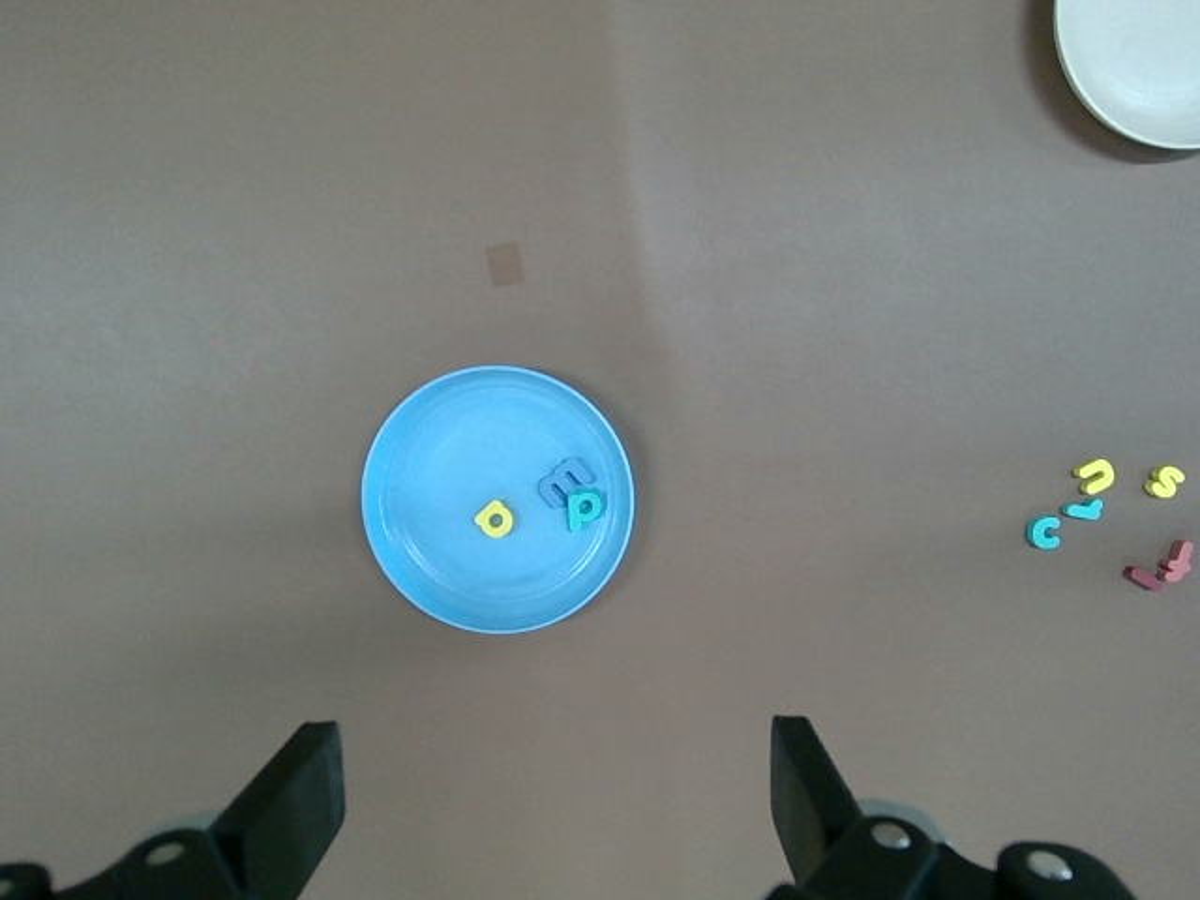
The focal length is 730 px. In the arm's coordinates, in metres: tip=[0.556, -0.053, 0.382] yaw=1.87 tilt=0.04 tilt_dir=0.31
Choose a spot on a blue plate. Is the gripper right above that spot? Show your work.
Blue plate: at (510, 435)
Going straight down, the gripper lands at: (592, 473)
Gap right in the image ≈ -0.059 m
Gap up in the image ≈ 0.029 m
Image right, in the arm's axes = (cos(yaw), sin(yaw)) = (cos(1.87), sin(1.87)) = (-0.295, 0.956)
Image up, in the arm's axes = (-sin(yaw), cos(yaw)) = (-0.956, -0.295)
Move = gap right * image right + gap up * image up = -0.059 * (-0.295, 0.956) + 0.029 * (-0.956, -0.295) = (-0.010, -0.065) m
Goal = tip + move = (0.556, -0.053) + (-0.010, -0.065) = (0.546, -0.118) m
Distance to move = sqrt((-0.010)^2 + (-0.065)^2) = 0.066 m
Lined up (within 0.02 m)? 0.066 >= 0.02, so no
